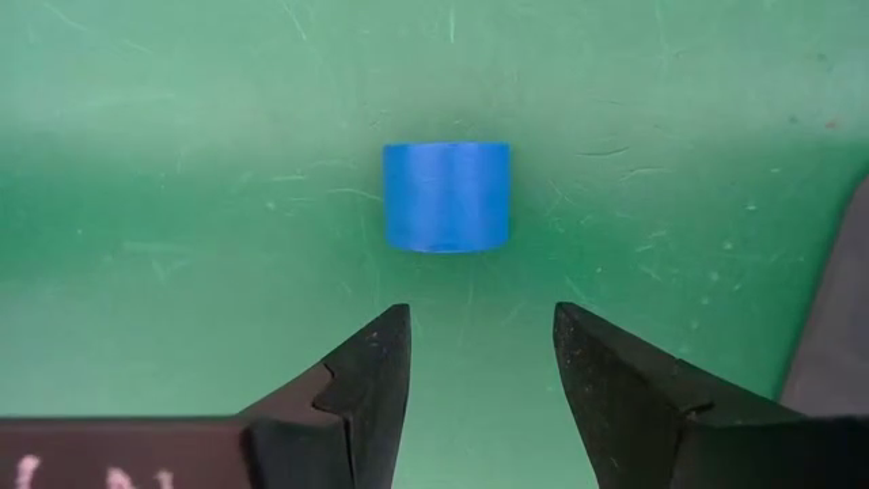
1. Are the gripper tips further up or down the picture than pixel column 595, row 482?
Up.
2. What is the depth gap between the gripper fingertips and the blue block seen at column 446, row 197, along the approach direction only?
0.4in.
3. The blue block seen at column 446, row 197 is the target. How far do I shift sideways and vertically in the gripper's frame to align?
0.3in to the left, 1.2in up.
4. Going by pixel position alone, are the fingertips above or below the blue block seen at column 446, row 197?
Below.
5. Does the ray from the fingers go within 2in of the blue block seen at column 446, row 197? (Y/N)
Y.
